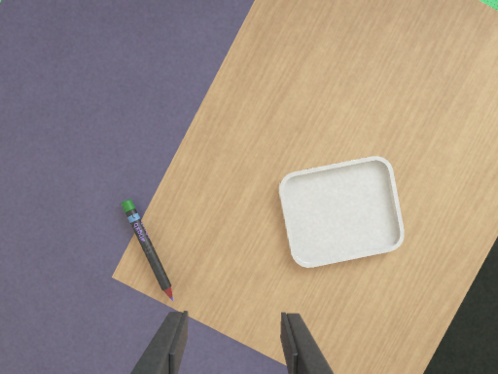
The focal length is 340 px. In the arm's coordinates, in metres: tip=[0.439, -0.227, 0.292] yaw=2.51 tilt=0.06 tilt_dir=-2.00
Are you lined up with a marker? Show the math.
Marker: at (147, 247)
Going straight down, the gripper lands at: (239, 221)
Error right in the image ≈ -0.111 m
Error up in the image ≈ -0.031 m
Image right, in the arm's axes = (cos(yaw), sin(yaw)) = (cos(2.51), sin(2.51)) = (-0.807, 0.590)
Image up, in the arm's axes = (-sin(yaw), cos(yaw)) = (-0.590, -0.807)
Move = error right * image right + error up * image up = -0.111 * (-0.807, 0.590) + (-0.031) * (-0.590, -0.807) = (0.108, -0.040) m
Target = tip + move = (0.439, -0.227) + (0.108, -0.040) = (0.547, -0.267) m
Length of the move = sqrt(0.108^2 + (-0.040)^2) = 0.115 m
Lined up (within 0.02 m)? 0.115 >= 0.02, so no
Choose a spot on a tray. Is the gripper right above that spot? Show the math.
Tray: at (341, 211)
Going straight down, the gripper lands at: (239, 221)
Error right in the image ≈ 0.128 m
Error up in the image ≈ 0.015 m
Image right, in the arm's axes = (cos(yaw), sin(yaw)) = (cos(2.51), sin(2.51)) = (-0.807, 0.590)
Image up, in the arm's axes = (-sin(yaw), cos(yaw)) = (-0.590, -0.807)
Move = error right * image right + error up * image up = 0.128 * (-0.807, 0.590) + 0.015 * (-0.590, -0.807) = (-0.112, 0.063) m
Target = tip + move = (0.439, -0.227) + (-0.112, 0.063) = (0.327, -0.164) m
Length of the move = sqrt((-0.112)^2 + 0.063^2) = 0.129 m
Lined up (within 0.02 m)? 0.129 >= 0.02, so no
